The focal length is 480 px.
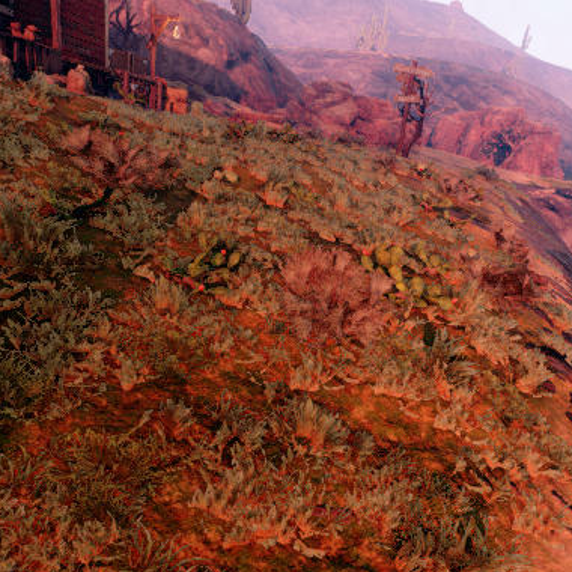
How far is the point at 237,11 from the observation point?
4059 centimetres

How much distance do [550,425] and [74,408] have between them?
4.03 metres

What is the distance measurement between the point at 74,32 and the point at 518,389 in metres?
17.5

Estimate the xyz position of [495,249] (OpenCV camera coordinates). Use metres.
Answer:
(4.40, -0.76, 9.68)

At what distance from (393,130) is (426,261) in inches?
1084

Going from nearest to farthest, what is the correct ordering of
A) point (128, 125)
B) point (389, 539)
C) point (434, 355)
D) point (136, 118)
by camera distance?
point (389, 539), point (434, 355), point (128, 125), point (136, 118)

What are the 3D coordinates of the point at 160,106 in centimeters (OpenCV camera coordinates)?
(-387, -564, 1678)

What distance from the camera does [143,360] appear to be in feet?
12.0

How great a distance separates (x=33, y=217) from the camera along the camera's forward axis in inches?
200

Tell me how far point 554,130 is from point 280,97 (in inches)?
962

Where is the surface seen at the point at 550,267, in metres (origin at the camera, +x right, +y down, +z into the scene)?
(5.95, -0.43, 10.25)

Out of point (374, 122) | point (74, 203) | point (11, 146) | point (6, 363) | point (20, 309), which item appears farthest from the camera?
point (374, 122)

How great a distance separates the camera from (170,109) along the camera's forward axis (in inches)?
818

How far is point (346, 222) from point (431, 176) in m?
7.70

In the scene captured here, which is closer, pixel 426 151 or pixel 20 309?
pixel 20 309

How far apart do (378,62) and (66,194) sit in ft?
226

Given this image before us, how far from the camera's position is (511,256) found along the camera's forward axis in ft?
29.2

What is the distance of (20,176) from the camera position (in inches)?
222

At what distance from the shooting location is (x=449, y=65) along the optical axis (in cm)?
6427

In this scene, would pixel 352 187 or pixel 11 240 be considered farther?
pixel 352 187

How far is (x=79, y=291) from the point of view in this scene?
13.3 ft

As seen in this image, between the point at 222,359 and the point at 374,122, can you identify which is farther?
the point at 374,122

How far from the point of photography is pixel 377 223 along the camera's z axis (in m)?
7.96
